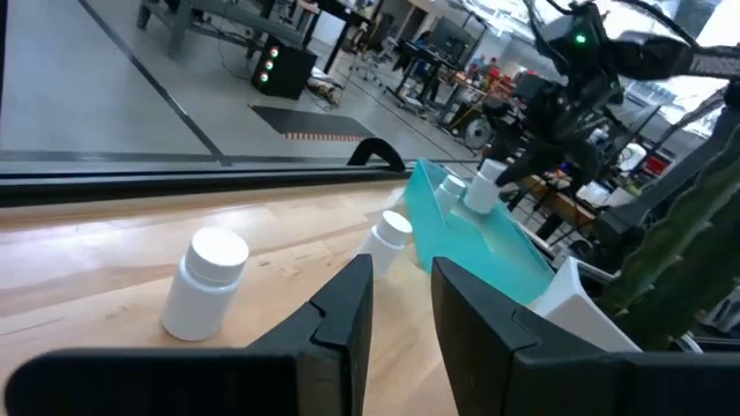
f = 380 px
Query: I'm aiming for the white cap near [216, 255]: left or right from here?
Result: From what I can see, left.
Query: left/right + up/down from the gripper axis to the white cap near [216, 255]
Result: Shift 10.6cm left and 4.8cm down.
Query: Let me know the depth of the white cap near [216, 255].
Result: That's 22.8cm.
